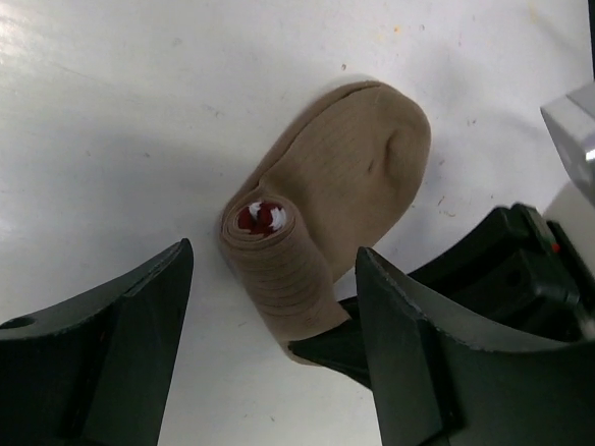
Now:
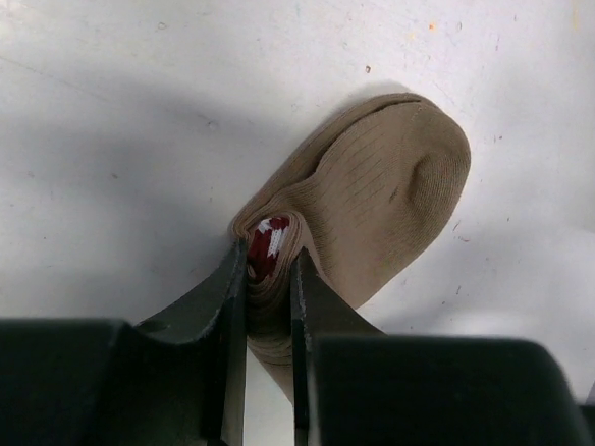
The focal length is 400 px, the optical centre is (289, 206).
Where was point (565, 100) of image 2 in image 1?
[535, 87]
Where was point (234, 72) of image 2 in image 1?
[234, 73]
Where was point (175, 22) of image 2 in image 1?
[187, 38]
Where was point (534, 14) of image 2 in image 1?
[492, 14]
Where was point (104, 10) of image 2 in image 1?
[136, 32]
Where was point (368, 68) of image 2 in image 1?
[344, 66]
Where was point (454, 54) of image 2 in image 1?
[420, 51]
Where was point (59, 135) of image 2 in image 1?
[107, 124]
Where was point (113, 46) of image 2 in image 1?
[143, 57]
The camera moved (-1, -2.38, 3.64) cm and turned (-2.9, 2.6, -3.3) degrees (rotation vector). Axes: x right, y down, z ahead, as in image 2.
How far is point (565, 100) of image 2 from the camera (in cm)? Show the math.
Match in image 1: (535, 87)
Lens distortion: small
Corrected for the turn = (535, 87) rotated by (2.9, -2.6, 3.3) degrees = (521, 82)
Shift in x = 521 - 565 = -44 px
Pixels from centre = 521 - 289 = 232 px
Depth = (focal length * move right - pixels from centre * move ahead) / shift = (400 * (-1) - 232 * 3.64) / (-44) = (-400 - 844.48) / (-44) = -1244.48 / (-44) = 28.3 cm
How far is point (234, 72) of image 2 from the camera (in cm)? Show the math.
Match in image 1: (234, 73)
Lens distortion: small
Corrected for the turn = (234, 73) rotated by (2.9, -2.6, 3.3) degrees = (223, 46)
Shift in y = 46 - 72 = -26 px
Pixels from centre = 46 - 206 = -160 px
Depth = (focal length * move down - pixels from centre * move ahead) / shift = (400 * (-2.38) - (-160) * 3.64) / (-26) = (-952 - (-582.4)) / (-26) = -369.6 / (-26) = 14.2 cm
